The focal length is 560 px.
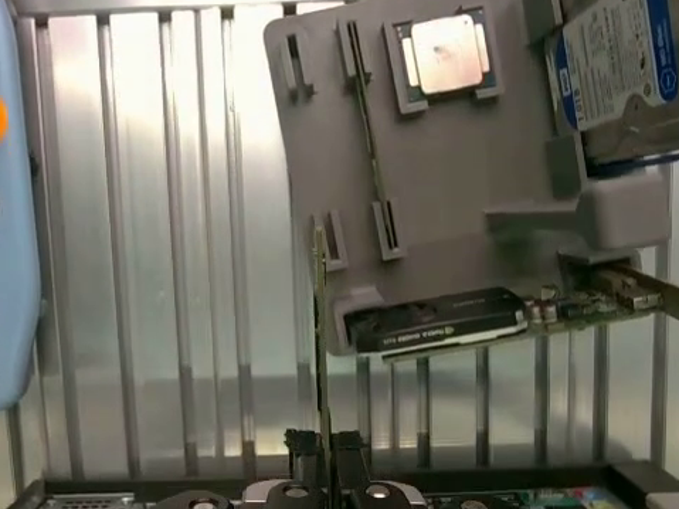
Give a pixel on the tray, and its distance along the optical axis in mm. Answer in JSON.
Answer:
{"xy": [459, 202], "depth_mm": 360}

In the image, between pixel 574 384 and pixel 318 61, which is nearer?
pixel 318 61

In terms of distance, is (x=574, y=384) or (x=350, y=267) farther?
(x=574, y=384)

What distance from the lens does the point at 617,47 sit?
0.915 ft

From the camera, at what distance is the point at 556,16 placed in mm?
321

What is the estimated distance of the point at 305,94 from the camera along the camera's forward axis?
350 mm

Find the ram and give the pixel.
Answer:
[321,342]

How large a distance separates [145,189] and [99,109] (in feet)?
0.191

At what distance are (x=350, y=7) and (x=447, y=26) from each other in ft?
0.198

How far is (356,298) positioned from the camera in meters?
0.342

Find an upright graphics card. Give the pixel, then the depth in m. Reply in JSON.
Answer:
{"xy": [438, 321], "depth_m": 0.294}

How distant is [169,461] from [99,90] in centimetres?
25.0

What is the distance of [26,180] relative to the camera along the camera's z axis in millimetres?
313

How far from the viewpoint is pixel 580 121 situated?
1.068 ft

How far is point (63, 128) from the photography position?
0.352 meters

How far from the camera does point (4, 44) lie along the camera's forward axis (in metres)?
0.308

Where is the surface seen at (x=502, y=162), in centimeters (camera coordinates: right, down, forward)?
(10.2, -5.8, 36.0)

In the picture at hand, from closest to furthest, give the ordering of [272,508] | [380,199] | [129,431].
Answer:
[272,508]
[380,199]
[129,431]

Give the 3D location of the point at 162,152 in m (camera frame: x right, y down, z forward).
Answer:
(-0.115, -0.066, 0.357)

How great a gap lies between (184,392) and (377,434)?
0.439 feet
